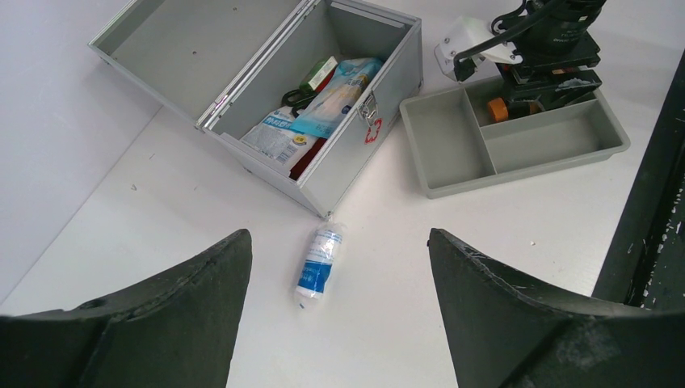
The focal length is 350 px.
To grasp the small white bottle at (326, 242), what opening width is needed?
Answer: Best guess: 3.3 centimeters.
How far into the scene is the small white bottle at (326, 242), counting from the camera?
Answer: The small white bottle at (326, 242) sits about 42.2 centimeters away.
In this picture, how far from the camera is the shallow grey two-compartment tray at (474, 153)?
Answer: Roughly 45.5 centimeters.
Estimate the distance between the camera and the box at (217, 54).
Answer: Depth: 46.8 centimeters.
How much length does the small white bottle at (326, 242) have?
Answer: About 11.0 centimeters.
